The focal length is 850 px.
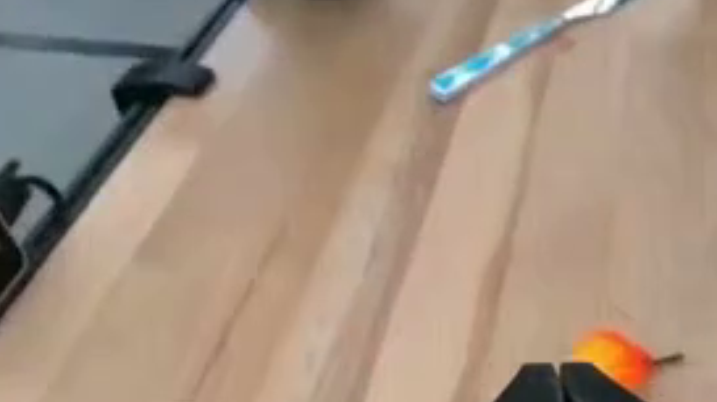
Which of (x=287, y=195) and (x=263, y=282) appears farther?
(x=287, y=195)

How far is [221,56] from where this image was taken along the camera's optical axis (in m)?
0.58

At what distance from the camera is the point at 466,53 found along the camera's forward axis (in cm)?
55.3

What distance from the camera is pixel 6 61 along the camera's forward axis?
7.761ft

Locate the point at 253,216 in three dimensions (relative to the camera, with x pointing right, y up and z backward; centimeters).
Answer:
(-5.3, -0.9, -45.5)

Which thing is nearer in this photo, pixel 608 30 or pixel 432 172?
pixel 432 172

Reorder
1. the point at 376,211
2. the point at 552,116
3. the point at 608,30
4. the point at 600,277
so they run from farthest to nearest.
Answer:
the point at 608,30, the point at 552,116, the point at 376,211, the point at 600,277

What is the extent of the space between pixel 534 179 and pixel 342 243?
4.27 inches

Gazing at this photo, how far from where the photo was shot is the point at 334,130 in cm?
50.7

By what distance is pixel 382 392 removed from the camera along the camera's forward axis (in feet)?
1.17

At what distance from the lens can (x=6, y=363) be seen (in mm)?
398

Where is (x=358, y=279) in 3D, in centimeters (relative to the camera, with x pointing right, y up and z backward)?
(0.1, -3.8, -40.9)

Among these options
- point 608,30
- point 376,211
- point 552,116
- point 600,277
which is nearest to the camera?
point 600,277

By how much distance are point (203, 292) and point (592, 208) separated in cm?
19.8

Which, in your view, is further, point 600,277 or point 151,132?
point 151,132

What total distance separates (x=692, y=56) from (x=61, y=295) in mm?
391

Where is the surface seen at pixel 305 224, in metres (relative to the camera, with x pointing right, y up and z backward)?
(-0.025, -0.013, -0.444)

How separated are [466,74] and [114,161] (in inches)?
8.35

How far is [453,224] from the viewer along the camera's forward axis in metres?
0.43

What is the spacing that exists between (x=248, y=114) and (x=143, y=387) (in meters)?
0.20

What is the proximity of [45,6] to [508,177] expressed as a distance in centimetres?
239.7

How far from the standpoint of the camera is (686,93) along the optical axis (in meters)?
0.49

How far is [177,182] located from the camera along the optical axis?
485 millimetres
